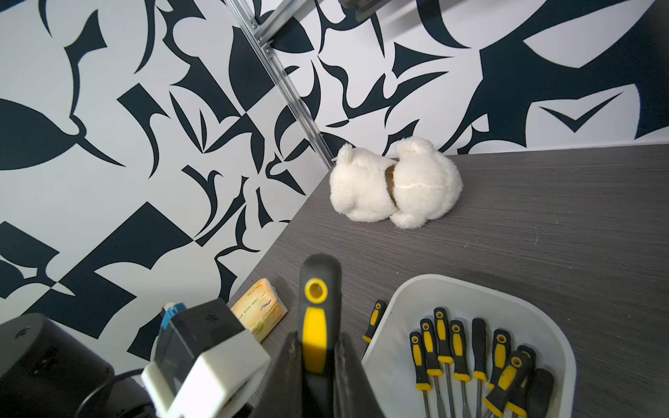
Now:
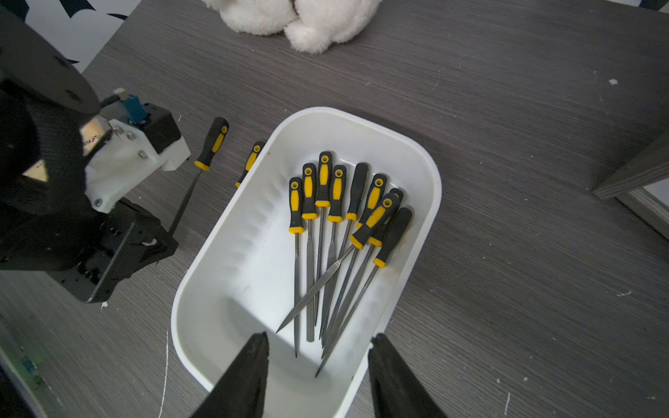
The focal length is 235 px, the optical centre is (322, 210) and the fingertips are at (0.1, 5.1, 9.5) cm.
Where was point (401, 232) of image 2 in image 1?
[546, 399]
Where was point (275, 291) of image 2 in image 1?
out of view
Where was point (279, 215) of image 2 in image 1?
[404, 368]
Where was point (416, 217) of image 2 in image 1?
[558, 380]
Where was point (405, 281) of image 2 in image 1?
out of view
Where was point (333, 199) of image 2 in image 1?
[456, 355]
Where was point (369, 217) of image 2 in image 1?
[499, 377]
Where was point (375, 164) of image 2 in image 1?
[492, 320]
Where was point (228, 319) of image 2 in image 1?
out of view
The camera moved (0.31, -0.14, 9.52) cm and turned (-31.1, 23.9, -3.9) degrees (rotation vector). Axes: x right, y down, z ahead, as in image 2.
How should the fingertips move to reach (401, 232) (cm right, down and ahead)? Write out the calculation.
Same point in image 1: (546, 399)
Lens distortion: small, but non-square pixels can throw off triangulation
Depth: about 23.1 cm
Right of the camera: about 7.9 cm
Down from the camera: about 2.0 cm
Offset = (right, down, depth) - fingertips = (7.9, 2.0, 23.1) - (0.1, 5.1, 9.5) = (7.8, -3.1, 13.6) cm
Is that point where the fingertips would close? no
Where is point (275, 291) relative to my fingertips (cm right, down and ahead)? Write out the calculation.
Same point in image 1: out of view, so can't triangulate
Depth: about 25.2 cm
Right of the camera: about -5.0 cm
Down from the camera: about 8.1 cm
Offset = (right, down, depth) - fingertips = (-5.0, 8.1, 25.2) - (0.1, 5.1, 9.5) = (-5.1, 3.0, 15.7) cm
Is that point where the fingertips would close? no
